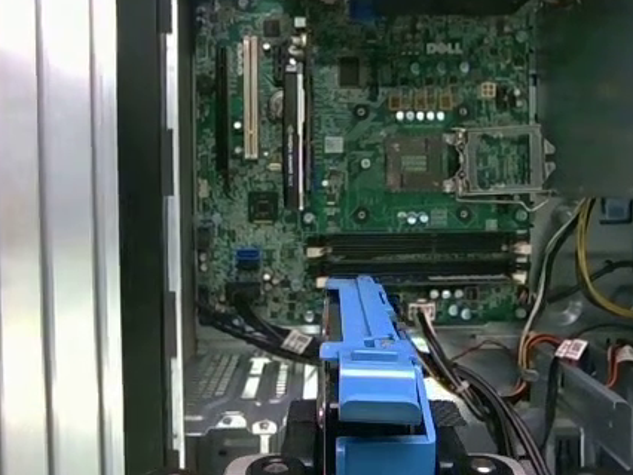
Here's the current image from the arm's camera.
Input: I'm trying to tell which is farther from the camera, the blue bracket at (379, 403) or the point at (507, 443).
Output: the point at (507, 443)
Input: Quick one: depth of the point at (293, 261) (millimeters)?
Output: 432 millimetres
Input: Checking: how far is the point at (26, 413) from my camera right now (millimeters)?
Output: 459 millimetres
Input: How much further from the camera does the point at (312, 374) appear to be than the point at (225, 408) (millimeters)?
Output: 65 millimetres
